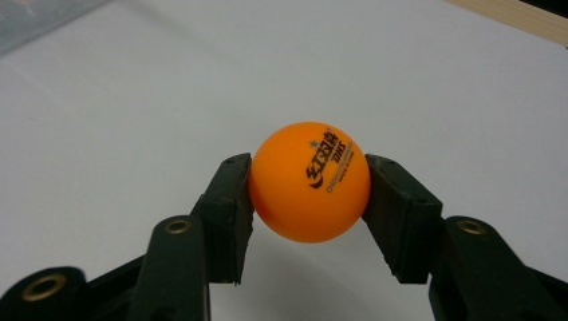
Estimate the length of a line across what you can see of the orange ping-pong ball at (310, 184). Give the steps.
Physical size: about 3.4 cm
Opposite edges: (266, 140), (352, 225)
Apparent size = sqrt((352 - 266)^2 + (225 - 140)^2) = 121 px
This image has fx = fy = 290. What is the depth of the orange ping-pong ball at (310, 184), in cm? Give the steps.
Depth = focal length * physical size / apparent size = 290 * 3.4 / 121 = 8.1 cm
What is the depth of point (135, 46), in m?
0.223
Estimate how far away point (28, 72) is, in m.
0.206
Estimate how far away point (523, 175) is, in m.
0.178
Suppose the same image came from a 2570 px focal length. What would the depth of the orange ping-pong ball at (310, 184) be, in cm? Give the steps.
Depth = focal length * physical size / apparent size = 2570 * 3.4 / 121 = 72.2 cm
